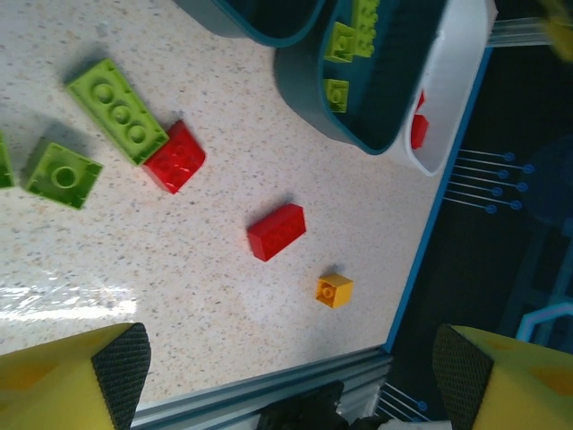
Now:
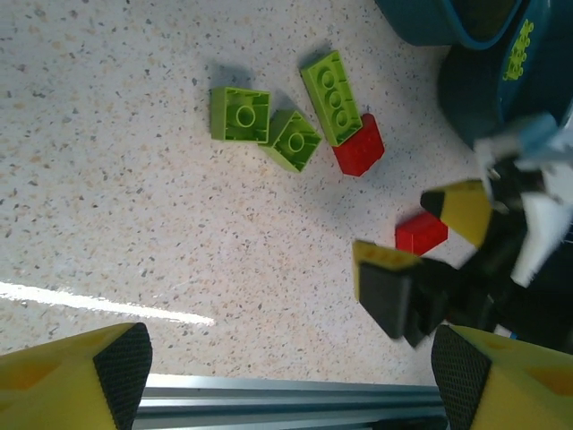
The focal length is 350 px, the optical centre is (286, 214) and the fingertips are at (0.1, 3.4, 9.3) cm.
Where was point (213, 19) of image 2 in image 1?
out of view
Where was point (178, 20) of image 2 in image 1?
out of view
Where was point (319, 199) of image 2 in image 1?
[135, 222]
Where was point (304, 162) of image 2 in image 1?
[84, 197]
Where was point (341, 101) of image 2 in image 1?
[132, 116]
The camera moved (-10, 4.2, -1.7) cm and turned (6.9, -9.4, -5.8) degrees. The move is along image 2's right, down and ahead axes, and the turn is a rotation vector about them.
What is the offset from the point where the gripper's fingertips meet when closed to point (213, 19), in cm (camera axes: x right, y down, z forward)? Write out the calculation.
In image 1: out of view, so can't triangulate
Estimated depth ≈ 21.0 cm
Right of the camera ≈ -4.4 cm
Down from the camera ≈ -11.9 cm
From the fingertips = (right, down, depth) - fingertips = (-4.4, -11.9, 21.0) - (0.1, 3.4, 9.3) = (-4.5, -15.3, 11.7) cm
Would closing now pinch that exact spot? no
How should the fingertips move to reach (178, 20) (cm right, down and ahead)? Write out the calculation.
In image 1: out of view, so can't triangulate
Estimated depth ≈ 19.9 cm
Right of the camera ≈ -6.2 cm
Down from the camera ≈ -11.2 cm
From the fingertips = (right, down, depth) - fingertips = (-6.2, -11.2, 19.9) - (0.1, 3.4, 9.3) = (-6.3, -14.6, 10.6) cm
Would closing now pinch that exact spot? no
